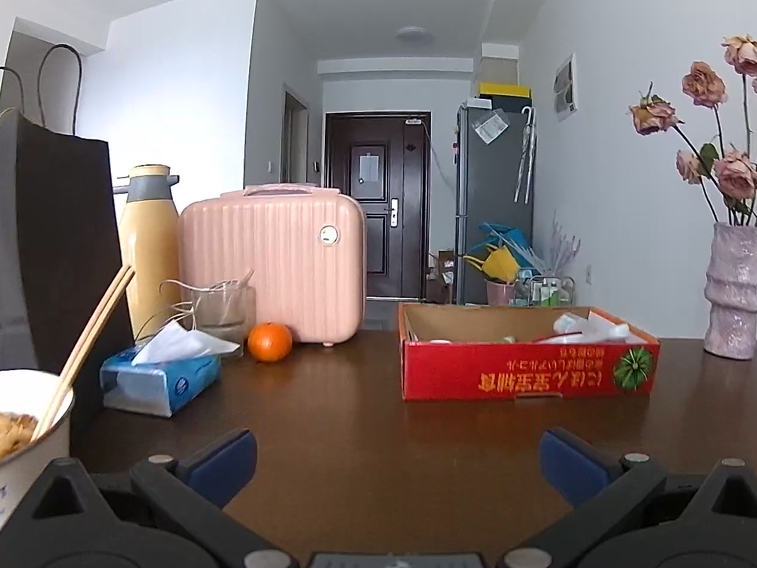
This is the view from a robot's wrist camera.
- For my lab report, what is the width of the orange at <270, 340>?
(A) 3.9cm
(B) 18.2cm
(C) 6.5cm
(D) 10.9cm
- C
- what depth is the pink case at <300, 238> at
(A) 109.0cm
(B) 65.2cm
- B
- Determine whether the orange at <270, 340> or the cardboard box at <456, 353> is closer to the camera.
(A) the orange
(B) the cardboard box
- B
